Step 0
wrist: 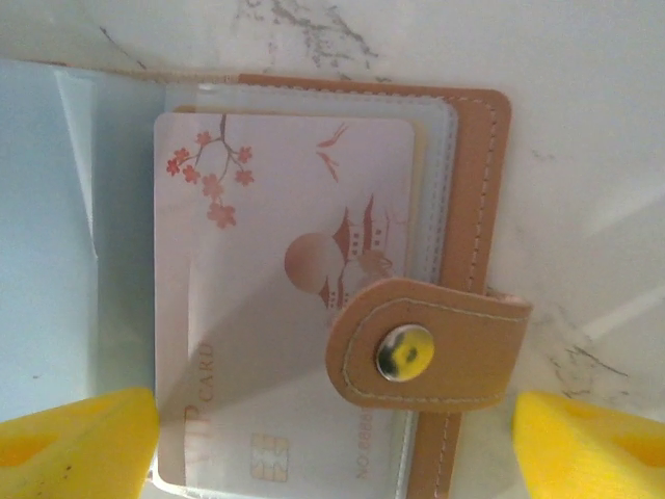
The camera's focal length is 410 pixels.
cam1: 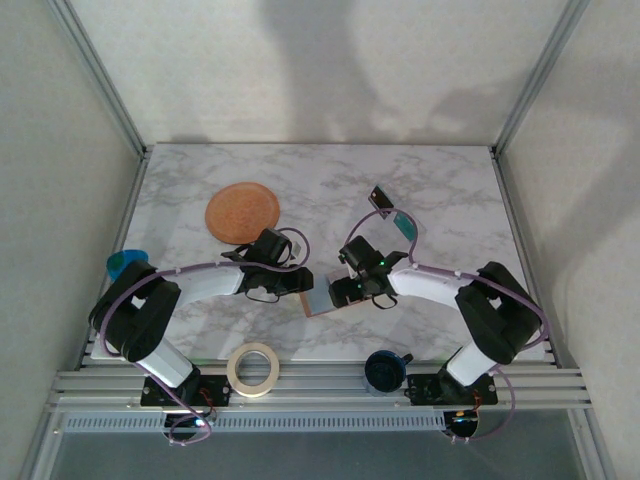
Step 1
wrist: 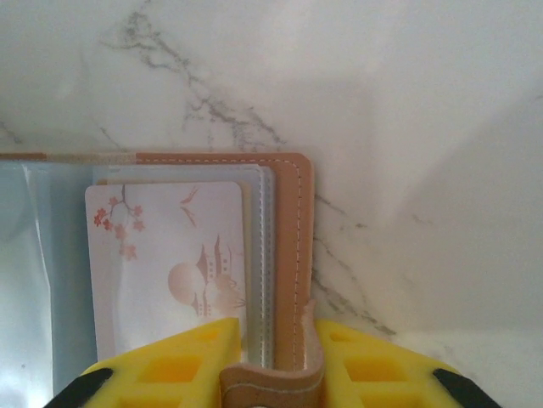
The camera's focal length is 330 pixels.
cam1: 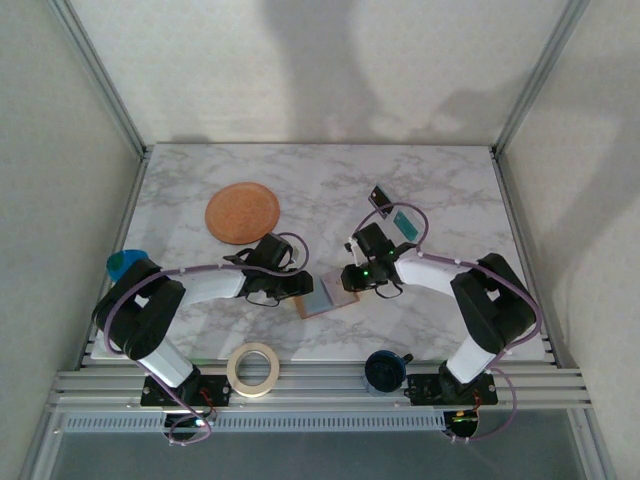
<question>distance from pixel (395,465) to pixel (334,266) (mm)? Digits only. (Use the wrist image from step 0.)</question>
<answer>49</answer>
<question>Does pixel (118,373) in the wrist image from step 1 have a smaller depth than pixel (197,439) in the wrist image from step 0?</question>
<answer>yes</answer>
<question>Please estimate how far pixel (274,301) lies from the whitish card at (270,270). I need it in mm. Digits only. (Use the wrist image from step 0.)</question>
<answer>7</answer>
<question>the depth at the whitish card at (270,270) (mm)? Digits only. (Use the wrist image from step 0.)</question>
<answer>87</answer>
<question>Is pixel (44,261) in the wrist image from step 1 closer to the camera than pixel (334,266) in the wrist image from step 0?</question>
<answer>no</answer>
